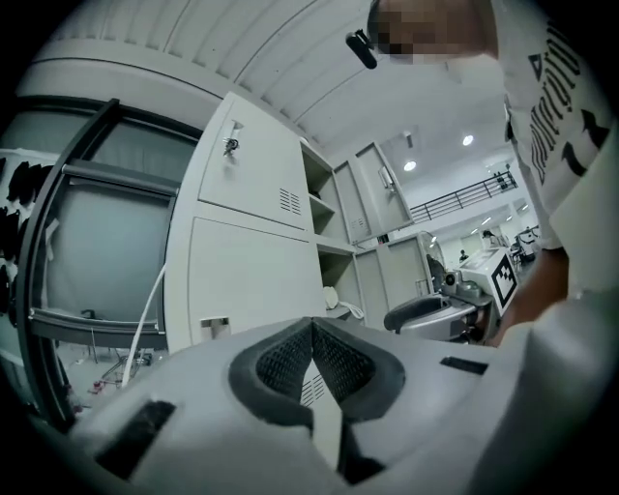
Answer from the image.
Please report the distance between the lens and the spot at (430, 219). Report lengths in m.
4.761 metres
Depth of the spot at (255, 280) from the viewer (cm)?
23.4 centimetres
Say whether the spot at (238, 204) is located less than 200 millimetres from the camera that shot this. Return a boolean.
false
